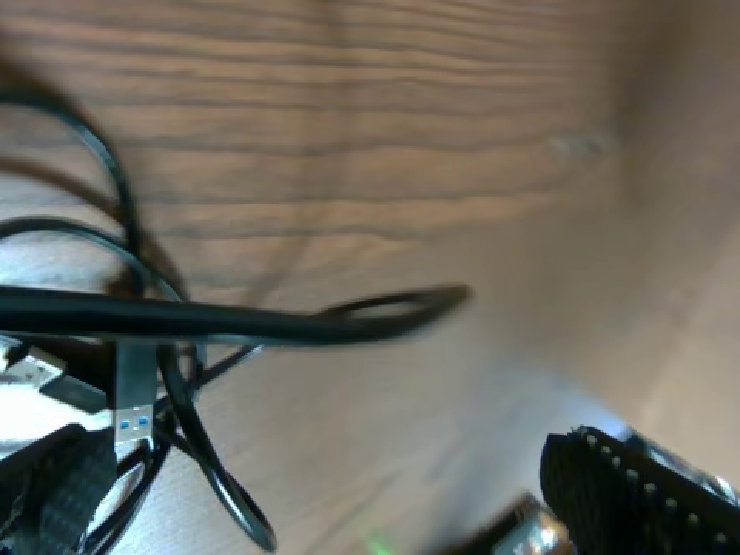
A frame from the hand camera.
estimated depth of the surface at [370, 507] - 35.2 cm
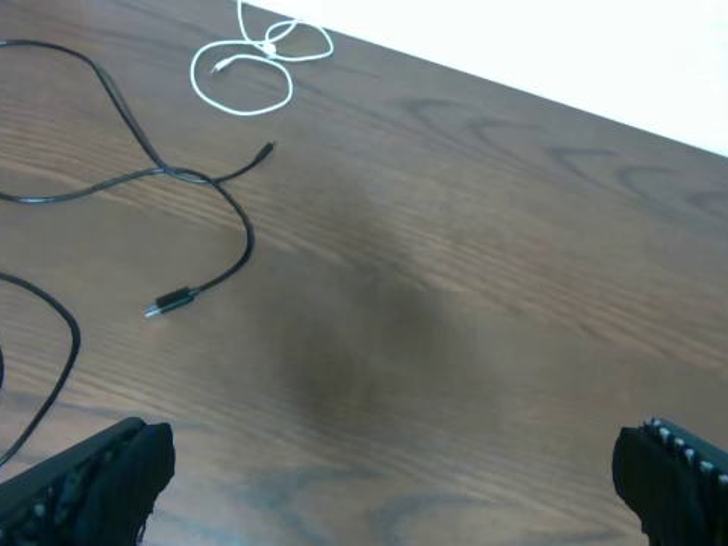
estimated depth of the surface at [572, 290] - 51.9 cm
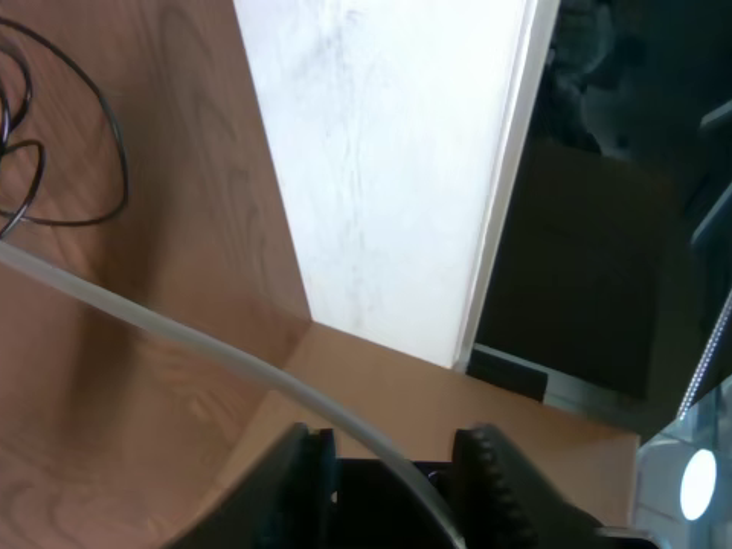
estimated depth of the surface at [659, 426] - 101.1 cm
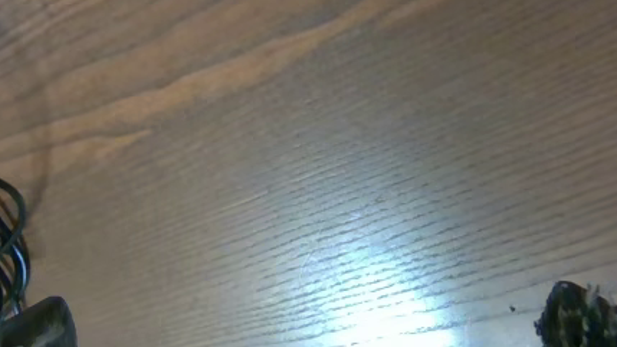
estimated depth of the surface at [127, 314] - 29.8 cm
